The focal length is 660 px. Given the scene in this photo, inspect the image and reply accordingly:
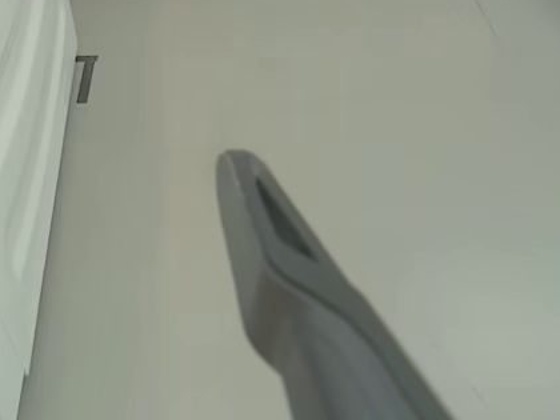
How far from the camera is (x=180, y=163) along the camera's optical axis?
2.215 ft

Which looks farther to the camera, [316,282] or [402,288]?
[402,288]

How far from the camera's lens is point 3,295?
0.420m

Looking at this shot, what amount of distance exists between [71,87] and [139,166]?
0.154 metres

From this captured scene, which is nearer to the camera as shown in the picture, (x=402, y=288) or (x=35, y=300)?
(x=35, y=300)

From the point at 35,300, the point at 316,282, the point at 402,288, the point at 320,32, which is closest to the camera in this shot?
the point at 316,282

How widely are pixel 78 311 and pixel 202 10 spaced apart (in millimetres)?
469

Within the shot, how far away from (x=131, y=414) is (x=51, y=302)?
123 mm

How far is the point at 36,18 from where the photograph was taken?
1.813 ft

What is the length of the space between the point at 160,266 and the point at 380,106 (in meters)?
0.306

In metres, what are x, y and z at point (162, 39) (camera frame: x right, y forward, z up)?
(-0.143, 0.809, 0.216)

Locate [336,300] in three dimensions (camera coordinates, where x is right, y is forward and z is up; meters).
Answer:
(0.006, 0.089, -0.011)

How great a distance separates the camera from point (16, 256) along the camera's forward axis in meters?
0.459

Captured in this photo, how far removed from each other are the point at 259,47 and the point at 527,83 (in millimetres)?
280

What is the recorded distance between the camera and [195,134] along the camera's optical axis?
0.706 metres

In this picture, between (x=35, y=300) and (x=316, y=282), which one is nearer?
(x=316, y=282)

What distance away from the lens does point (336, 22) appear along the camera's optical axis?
2.771 ft

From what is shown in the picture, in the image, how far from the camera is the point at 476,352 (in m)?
0.571

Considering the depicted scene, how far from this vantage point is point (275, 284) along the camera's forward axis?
0.297ft

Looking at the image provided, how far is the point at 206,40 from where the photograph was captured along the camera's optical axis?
81.1 cm

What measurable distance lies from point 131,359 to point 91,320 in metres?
0.050

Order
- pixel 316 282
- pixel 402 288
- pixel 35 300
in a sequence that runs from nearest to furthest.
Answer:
pixel 316 282, pixel 35 300, pixel 402 288

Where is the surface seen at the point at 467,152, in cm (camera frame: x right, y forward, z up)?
(17.1, 71.3, 5.8)
